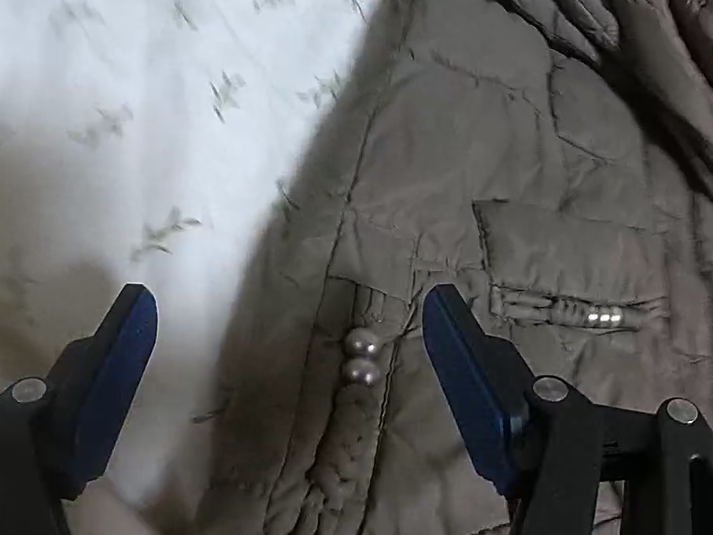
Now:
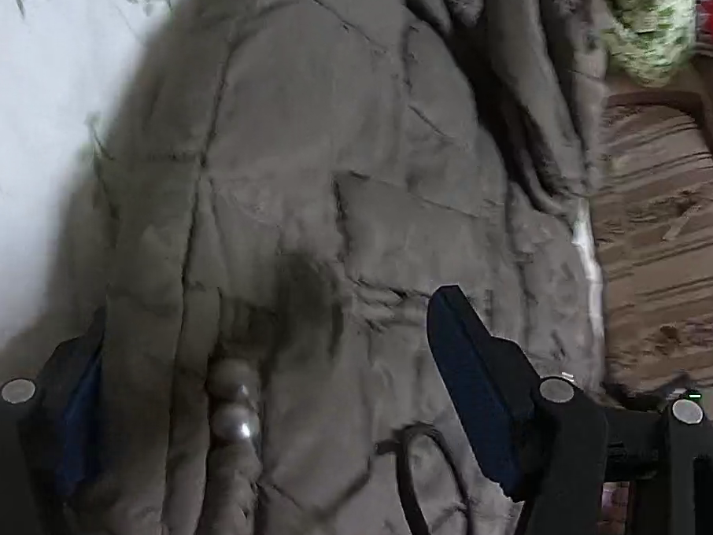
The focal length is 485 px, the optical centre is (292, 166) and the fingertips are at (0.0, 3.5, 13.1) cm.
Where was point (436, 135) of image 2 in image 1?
[591, 159]
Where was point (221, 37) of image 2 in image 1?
[364, 111]
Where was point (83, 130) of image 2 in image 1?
[273, 190]
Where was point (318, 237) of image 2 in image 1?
[451, 249]
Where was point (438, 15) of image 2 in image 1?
[584, 49]
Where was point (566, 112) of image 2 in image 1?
out of view
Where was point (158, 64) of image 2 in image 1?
[325, 139]
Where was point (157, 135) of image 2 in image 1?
[318, 183]
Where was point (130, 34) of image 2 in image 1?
[304, 121]
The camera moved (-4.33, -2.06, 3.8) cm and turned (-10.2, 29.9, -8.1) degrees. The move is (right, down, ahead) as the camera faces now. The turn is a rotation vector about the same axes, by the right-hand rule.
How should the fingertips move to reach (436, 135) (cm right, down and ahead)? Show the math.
Match in image 1: (591, 159)
Lens distortion: too large to triangulate
Estimated depth ≈ 24.1 cm
Right of the camera ≈ 7.4 cm
Down from the camera ≈ -1.6 cm
Offset = (right, down, depth) - fingertips = (7.4, -1.6, 24.1) - (0.0, 3.5, 13.1) = (7.4, -5.1, 11.0) cm
Is that point where the fingertips would close? no
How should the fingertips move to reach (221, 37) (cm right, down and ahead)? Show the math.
Match in image 1: (364, 111)
Lens distortion: small
Without the rotation = (364, 111) rotated by (10.2, -29.9, 8.1) degrees = (114, 6)
Parallax in x = 114 - 221 = -107 px
Pixels from centre = 114 - 292 = -178 px
Depth = (focal length × move right - pixels from centre × move ahead) / parallax = (485 × (-4.33) - (-178) × 3.8) / (-107) = (-2100.05 - (-676.4)) / (-107) = -1423.65 / (-107) = 13.3 cm
Right of the camera ≈ -2.0 cm
Down from the camera ≈ -3.7 cm
Offset = (right, down, depth) - fingertips = (-2.0, -3.7, 13.3) - (0.0, 3.5, 13.1) = (-2.0, -7.2, 0.2) cm
Is that point where the fingertips would close? no
